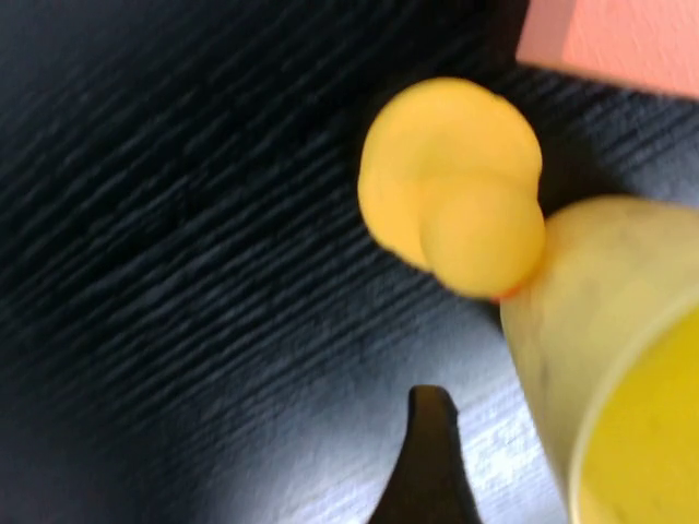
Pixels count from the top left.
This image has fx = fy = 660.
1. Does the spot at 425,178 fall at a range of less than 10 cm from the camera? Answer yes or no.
No
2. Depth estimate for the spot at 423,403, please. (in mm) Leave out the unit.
105
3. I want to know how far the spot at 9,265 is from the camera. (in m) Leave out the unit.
0.196
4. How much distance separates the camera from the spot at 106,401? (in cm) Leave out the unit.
21.0
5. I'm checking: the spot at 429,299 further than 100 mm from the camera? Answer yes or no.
Yes
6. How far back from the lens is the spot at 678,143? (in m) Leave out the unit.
0.197
